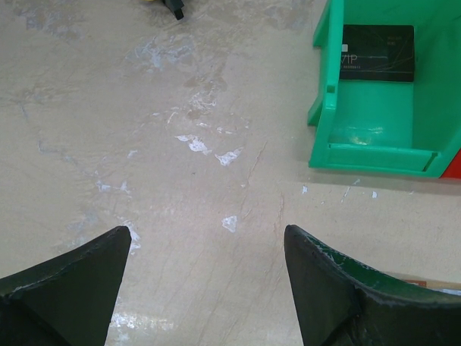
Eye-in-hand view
[request] hmm, the green bin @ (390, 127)... left of my hand or right? Reply in plain English.
[reply] My answer: right.
[request] How far in the gripper's pointing direction does the dark card lie beyond the fingertips? Reply in plain English.
[reply] Around 232 millimeters to go.
[request] How far is the green bin in front of your fingers, counting only the gripper's forward direction? Reply in plain English.
[reply] Around 168 millimeters to go.
[request] Tell me the sideways offset of the dark card relative to the end effector. Reply in plain English.
[reply] Close to 178 millimeters to the right.
